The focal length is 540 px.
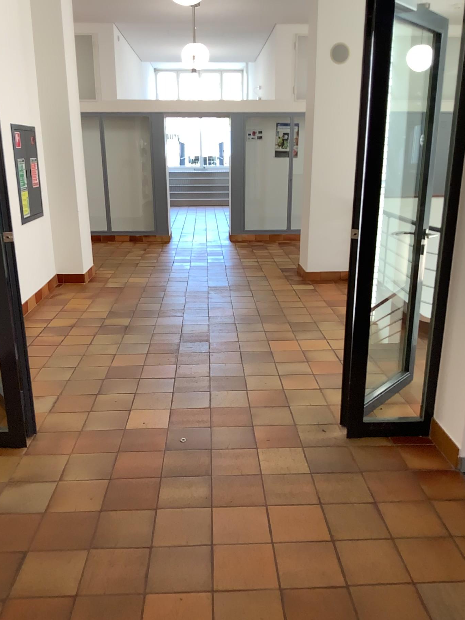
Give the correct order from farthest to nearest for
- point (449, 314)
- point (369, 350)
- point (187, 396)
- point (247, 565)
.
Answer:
point (369, 350) → point (187, 396) → point (449, 314) → point (247, 565)

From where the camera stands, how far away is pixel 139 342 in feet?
15.1

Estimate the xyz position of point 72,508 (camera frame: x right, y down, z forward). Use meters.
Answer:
(-0.73, 0.91, 2.48)

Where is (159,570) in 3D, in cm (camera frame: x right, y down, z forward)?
(-28, 102, 212)

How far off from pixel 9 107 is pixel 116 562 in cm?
371

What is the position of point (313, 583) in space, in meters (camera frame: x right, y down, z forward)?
(0.31, 1.04, 2.06)

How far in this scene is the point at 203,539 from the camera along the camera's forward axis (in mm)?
2285

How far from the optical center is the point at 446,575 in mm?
2095

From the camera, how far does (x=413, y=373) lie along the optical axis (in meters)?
3.58

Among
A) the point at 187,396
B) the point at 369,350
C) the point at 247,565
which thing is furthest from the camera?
the point at 369,350

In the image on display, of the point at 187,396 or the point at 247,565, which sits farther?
the point at 187,396

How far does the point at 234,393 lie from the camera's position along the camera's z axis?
3.67m

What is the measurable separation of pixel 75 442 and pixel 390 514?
1.71m

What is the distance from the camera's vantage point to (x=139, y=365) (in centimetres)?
413

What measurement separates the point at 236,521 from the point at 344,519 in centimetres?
48

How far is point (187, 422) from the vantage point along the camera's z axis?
329 centimetres

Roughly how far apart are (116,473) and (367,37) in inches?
97.5

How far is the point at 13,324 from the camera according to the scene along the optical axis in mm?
2807

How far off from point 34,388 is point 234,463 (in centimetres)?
165

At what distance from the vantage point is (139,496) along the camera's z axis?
2577mm

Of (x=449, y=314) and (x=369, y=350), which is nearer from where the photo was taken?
(x=449, y=314)

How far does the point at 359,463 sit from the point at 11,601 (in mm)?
1723

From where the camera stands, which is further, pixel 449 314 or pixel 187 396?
pixel 187 396
